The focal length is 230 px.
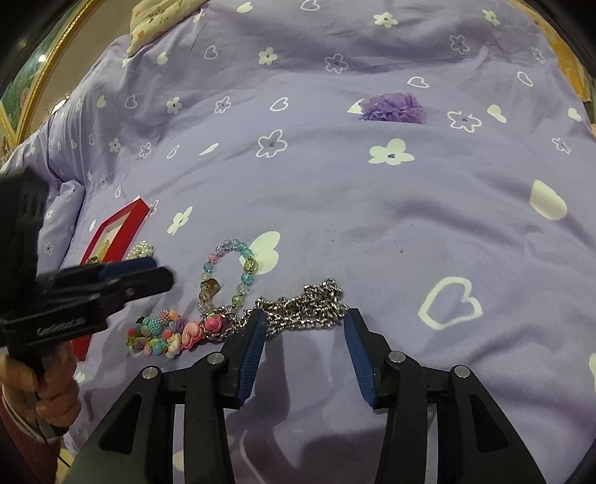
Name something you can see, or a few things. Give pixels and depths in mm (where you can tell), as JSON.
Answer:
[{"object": "pastel glass-bead bracelet", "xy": [227, 271]}, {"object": "patterned pillow", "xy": [163, 18]}, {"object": "red tray", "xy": [119, 227]}, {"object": "purple flower clip", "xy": [394, 108], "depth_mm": 194}, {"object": "silver chain", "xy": [301, 306]}, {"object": "colourful chunky bead bracelet", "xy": [167, 333]}]

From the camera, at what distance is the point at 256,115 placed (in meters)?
0.340

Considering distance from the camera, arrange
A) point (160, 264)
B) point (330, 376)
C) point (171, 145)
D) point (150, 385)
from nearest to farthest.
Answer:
point (150, 385) < point (330, 376) < point (160, 264) < point (171, 145)

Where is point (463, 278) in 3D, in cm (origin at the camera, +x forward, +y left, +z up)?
(10.9, -9.3, -1.3)

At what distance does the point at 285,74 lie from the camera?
0.343 metres

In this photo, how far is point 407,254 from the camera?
0.435 feet

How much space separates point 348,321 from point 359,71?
414 mm

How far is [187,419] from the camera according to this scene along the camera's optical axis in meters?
0.047

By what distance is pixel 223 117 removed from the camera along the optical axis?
37.4 centimetres

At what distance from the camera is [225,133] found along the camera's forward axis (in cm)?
34.4

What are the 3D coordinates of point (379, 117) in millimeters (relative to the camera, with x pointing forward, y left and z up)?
(203, -81, 147)

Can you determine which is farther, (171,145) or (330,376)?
(171,145)

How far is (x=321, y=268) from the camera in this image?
0.149 m

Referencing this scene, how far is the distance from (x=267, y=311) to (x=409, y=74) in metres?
0.428

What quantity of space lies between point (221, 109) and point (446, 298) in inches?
19.68

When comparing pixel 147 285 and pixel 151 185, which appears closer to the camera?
pixel 147 285

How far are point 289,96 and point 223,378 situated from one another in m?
0.416

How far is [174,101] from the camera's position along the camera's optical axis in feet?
1.275
